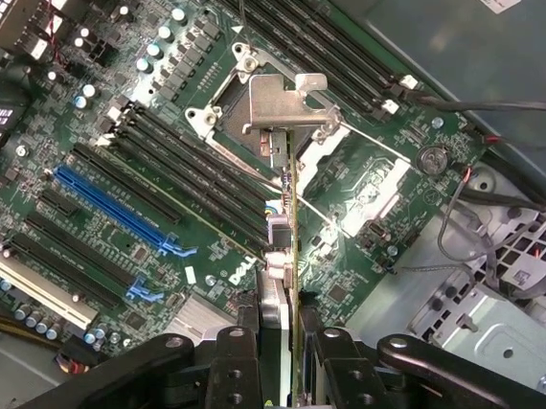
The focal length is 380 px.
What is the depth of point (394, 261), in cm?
29.1
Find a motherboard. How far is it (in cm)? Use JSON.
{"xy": [113, 227], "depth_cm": 27.8}
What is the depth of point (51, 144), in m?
0.27
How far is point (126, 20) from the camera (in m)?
0.26
